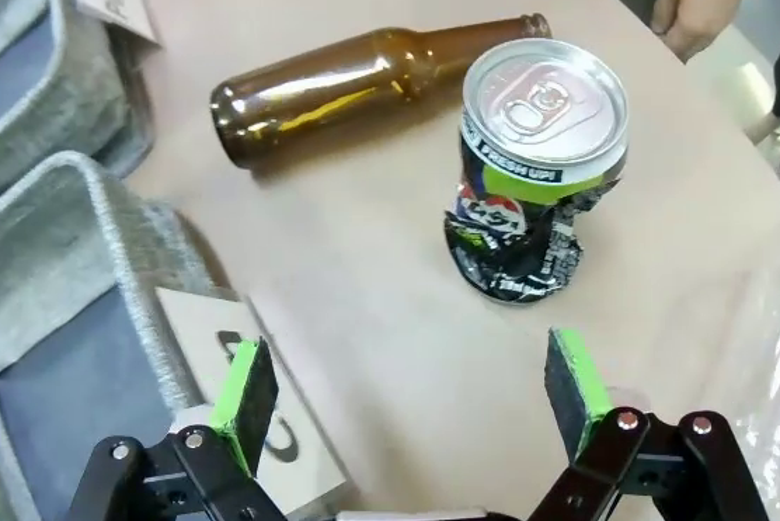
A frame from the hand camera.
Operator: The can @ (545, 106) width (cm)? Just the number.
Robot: 5.2
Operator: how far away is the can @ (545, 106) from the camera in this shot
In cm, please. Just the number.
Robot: 15.3
